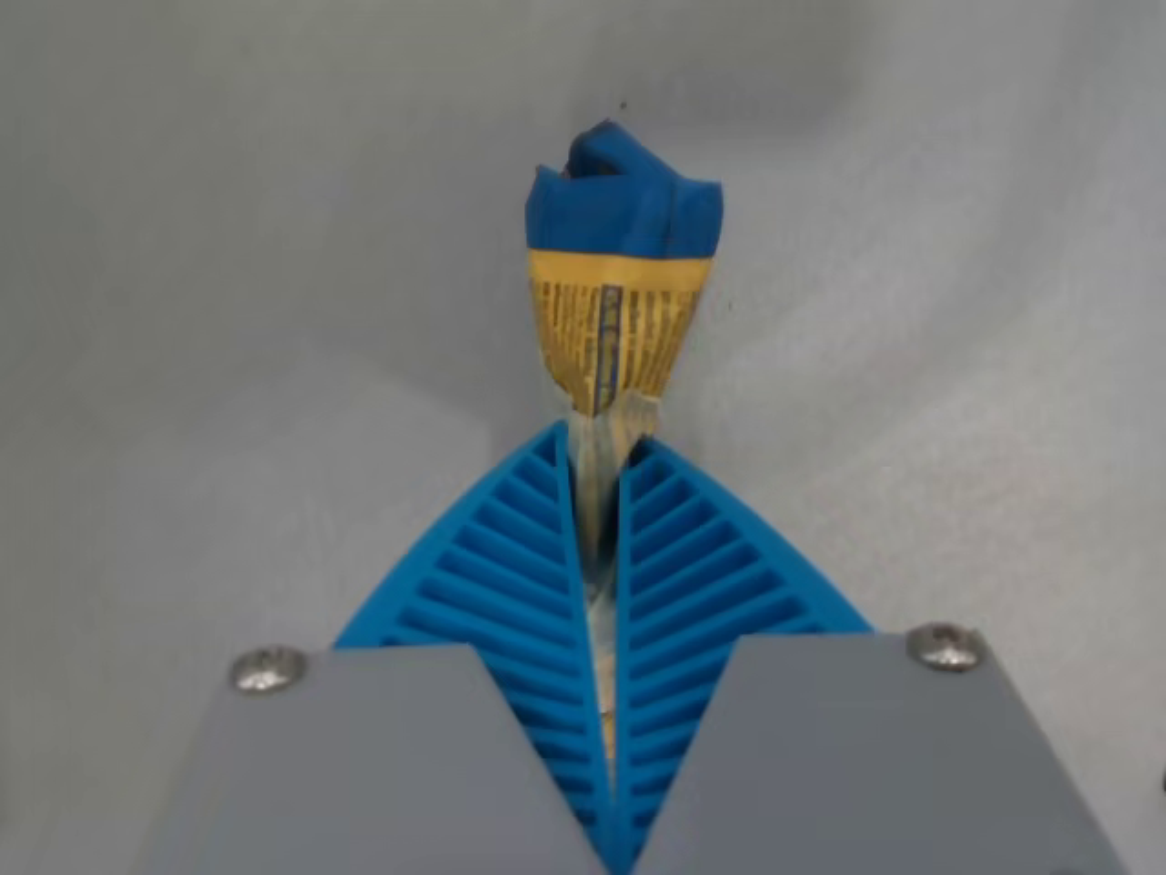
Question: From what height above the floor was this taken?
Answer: 8.2 inches

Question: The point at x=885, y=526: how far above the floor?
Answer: 0.0 inches

